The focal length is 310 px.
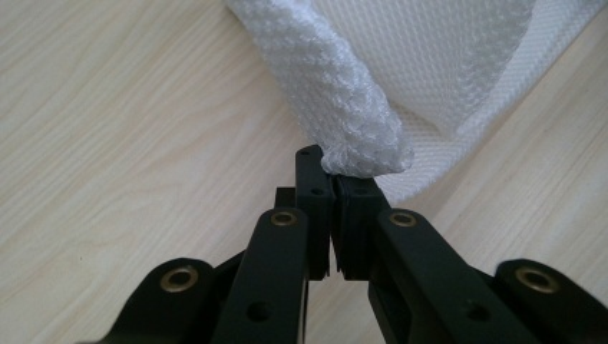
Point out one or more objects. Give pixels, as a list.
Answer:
- mesh [337, 101]

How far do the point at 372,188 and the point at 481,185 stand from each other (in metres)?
0.108

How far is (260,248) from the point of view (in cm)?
6.5

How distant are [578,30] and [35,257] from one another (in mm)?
347

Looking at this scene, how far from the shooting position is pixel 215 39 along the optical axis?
0.213 meters

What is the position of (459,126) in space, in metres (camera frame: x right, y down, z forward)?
(0.083, -0.024, 0.166)

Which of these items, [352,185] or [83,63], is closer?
[352,185]

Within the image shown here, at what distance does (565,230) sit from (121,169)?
0.817ft

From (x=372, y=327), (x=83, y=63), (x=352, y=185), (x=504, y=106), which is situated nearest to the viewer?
(x=352, y=185)

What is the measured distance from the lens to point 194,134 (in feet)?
0.635

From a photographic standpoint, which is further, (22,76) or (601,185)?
(22,76)

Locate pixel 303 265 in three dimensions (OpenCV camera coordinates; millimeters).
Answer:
(0, 18, 61)

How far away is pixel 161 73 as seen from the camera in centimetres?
21.0

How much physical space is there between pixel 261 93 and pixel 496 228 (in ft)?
0.501

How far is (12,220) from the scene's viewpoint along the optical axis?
7.44 inches

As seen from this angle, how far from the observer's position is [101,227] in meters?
0.182

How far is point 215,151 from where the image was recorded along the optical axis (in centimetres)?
18.8

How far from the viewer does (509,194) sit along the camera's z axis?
16.2 centimetres
